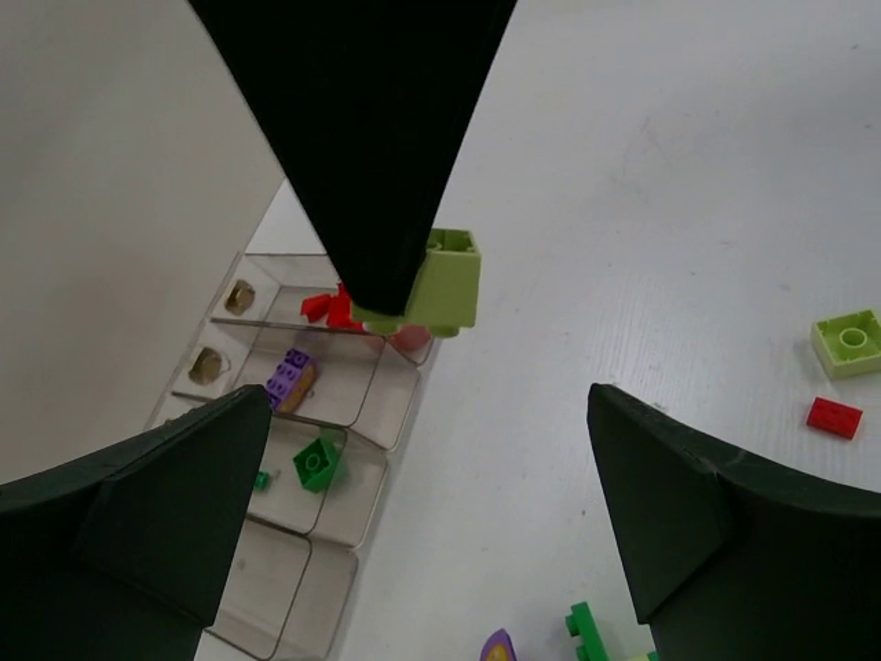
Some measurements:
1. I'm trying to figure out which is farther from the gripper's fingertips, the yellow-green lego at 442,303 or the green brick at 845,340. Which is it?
The green brick.
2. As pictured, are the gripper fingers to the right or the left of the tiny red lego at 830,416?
Left.
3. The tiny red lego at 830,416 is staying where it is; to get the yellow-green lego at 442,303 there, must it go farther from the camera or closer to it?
Farther.
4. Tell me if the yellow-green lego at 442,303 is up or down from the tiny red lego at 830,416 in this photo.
Up.
